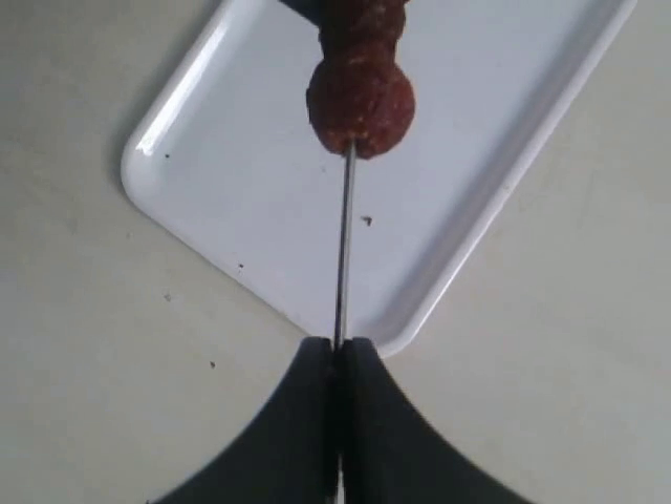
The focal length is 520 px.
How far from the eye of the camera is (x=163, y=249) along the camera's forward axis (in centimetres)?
30.4

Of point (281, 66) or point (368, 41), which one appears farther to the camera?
point (281, 66)

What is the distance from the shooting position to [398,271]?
27.5 centimetres

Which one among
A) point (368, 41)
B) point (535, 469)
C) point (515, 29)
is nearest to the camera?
point (368, 41)

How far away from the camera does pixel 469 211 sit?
276 mm

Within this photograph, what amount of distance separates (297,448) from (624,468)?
0.779ft

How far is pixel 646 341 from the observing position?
25.1 cm

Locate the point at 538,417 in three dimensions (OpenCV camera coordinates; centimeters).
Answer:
(10.0, 9.1, 25.5)

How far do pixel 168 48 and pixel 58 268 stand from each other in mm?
150

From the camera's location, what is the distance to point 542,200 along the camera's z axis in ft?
0.887

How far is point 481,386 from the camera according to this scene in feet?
0.858

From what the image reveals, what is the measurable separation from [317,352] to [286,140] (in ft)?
0.692

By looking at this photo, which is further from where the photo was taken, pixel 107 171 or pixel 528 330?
pixel 107 171

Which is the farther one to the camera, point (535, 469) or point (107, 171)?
point (107, 171)

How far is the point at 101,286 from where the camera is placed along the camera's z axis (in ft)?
1.006

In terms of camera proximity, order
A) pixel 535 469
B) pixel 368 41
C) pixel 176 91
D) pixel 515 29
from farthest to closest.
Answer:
pixel 176 91 → pixel 515 29 → pixel 535 469 → pixel 368 41

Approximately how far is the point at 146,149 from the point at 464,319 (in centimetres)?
21.0

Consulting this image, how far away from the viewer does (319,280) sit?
0.922ft

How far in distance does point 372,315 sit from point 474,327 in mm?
52

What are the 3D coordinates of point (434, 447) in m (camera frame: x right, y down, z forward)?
(0.014, 0.031, 0.074)

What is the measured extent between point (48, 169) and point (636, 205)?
33.7cm

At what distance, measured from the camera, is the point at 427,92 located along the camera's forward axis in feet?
0.961

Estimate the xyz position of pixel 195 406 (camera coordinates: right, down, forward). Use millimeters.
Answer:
(-76, 96, 286)
